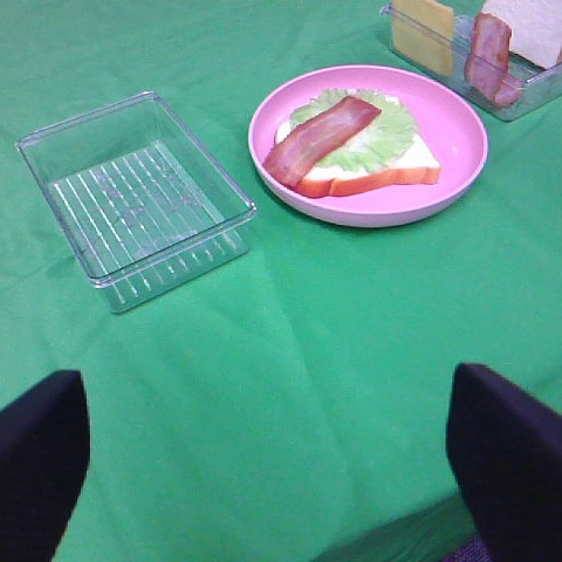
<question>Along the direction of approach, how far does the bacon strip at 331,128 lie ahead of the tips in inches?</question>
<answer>About 17 inches.</answer>
